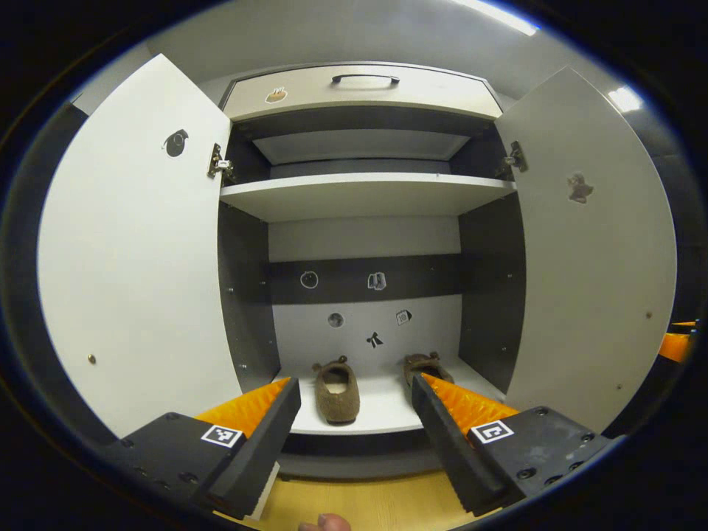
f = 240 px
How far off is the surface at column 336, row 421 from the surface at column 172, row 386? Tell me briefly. About 273 millimetres.
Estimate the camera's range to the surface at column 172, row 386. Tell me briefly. 157 millimetres, roughly.
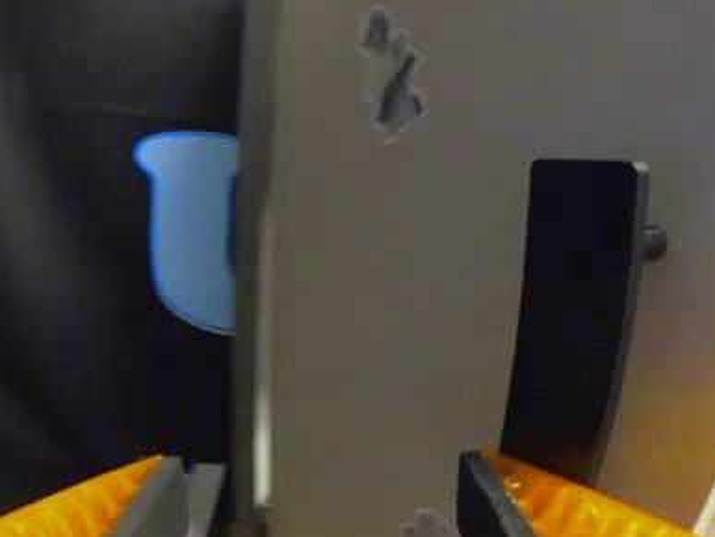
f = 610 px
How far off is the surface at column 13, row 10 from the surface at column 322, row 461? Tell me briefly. About 817 millimetres.
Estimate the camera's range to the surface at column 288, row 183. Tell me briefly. 320 millimetres, roughly.
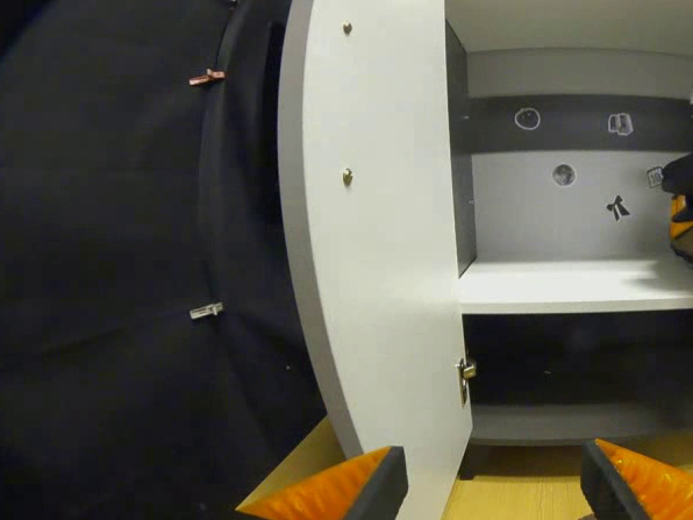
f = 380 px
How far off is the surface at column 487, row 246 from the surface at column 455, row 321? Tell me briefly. About 303 millimetres.
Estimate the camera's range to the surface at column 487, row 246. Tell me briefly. 623 millimetres, roughly.
